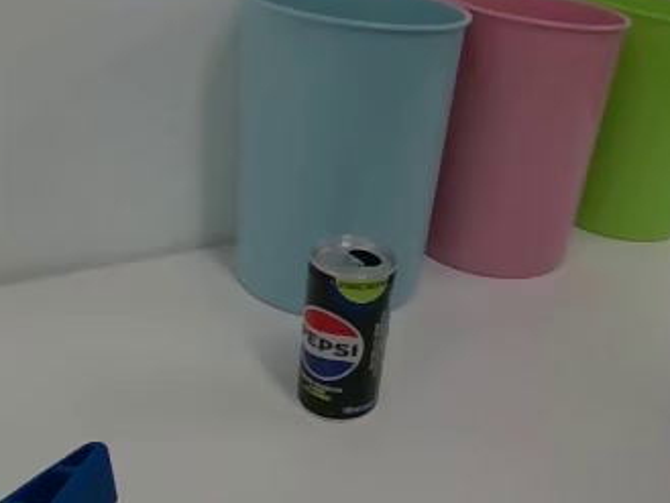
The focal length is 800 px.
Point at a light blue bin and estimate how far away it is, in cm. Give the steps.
Location: (341, 139)
Endpoints: (233, 131), (437, 169)
Apparent size = sqrt((437 - 233)^2 + (169 - 131)^2) = 208 px
Real size ≈ 15.3 cm
Distance from the camera = focal length * real size / apparent size = 800 * 15.3 / 208 = 58.8 cm
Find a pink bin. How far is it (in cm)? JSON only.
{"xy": [530, 127], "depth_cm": 63.6}
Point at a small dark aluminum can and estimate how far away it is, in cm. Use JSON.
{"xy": [345, 328], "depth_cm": 46.5}
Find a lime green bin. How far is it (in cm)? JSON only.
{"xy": [656, 110], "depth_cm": 73.6}
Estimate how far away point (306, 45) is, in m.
0.508
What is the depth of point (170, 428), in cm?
46.9
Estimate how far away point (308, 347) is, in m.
0.481
